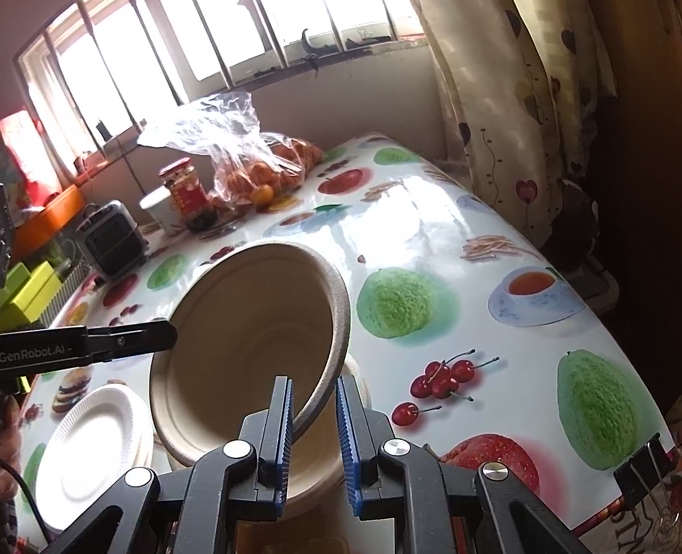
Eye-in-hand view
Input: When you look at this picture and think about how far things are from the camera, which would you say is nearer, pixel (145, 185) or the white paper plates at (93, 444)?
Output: the white paper plates at (93, 444)
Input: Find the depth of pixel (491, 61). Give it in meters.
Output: 0.408 meters
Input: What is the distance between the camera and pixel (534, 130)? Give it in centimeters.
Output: 43.0 centimeters
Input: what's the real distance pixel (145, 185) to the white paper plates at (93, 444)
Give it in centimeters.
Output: 73.7 centimeters
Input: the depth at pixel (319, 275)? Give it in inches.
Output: 6.4 inches
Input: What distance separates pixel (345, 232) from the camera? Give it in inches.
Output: 15.9 inches
